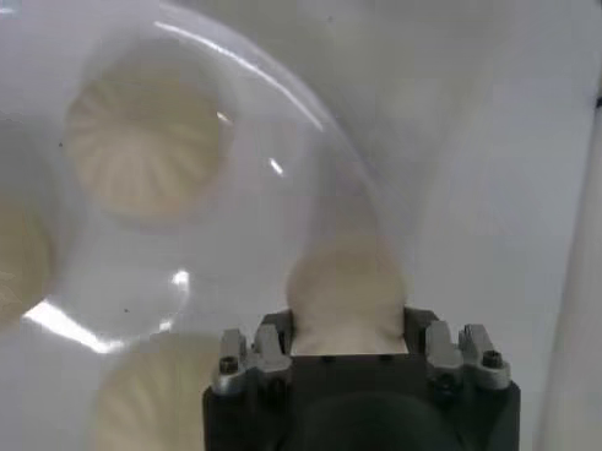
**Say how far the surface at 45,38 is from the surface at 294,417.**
22.0 cm

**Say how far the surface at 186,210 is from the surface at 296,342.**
10.3 cm

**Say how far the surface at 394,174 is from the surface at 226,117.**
11.9 cm

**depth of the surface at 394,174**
28.3 cm

